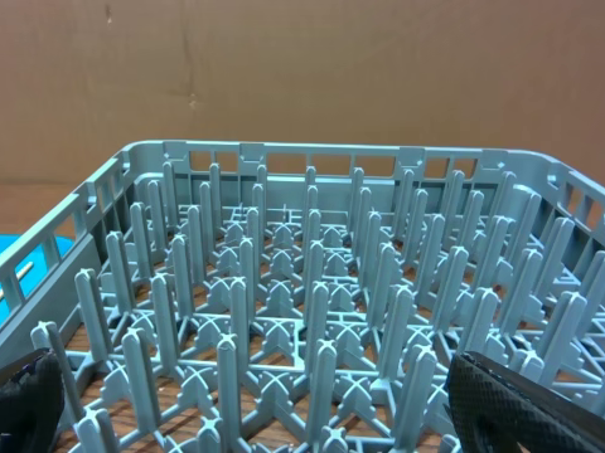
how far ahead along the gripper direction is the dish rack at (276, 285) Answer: 234 millimeters
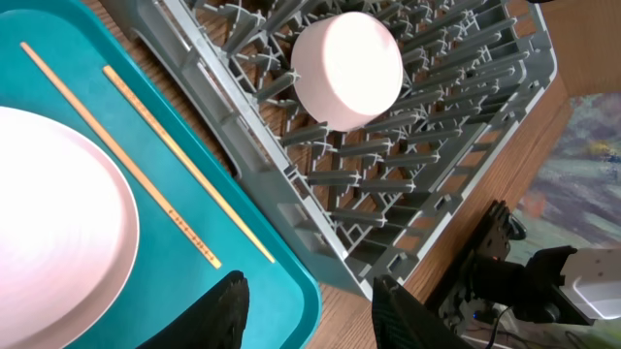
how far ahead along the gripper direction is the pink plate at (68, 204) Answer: 141 millimeters
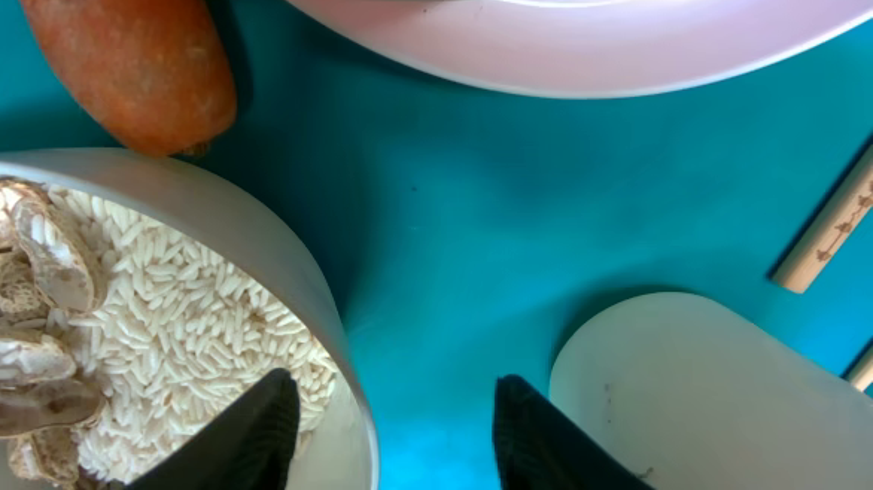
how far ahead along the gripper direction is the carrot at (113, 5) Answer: 10 millimeters
